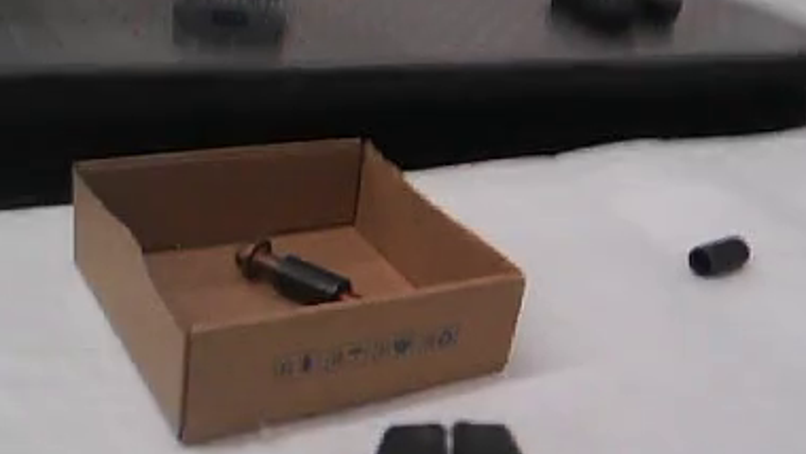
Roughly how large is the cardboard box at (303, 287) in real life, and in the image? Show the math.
Real size ~ 17.8 cm
Edges: (100, 306), (518, 268)
Size in pixels = sqrt((518 - 100)**2 + (306 - 268)**2) = 420 px
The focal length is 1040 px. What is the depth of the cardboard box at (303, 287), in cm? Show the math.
Depth = focal length * real size / size in pixels = 1040 * 17.8 / 420 = 44.1 cm
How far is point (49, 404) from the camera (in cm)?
39.0
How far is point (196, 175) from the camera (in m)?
0.490
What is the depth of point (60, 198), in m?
0.578
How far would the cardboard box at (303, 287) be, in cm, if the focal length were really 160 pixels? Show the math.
Depth = focal length * real size / size in pixels = 160 * 17.8 / 420 = 6.8 cm
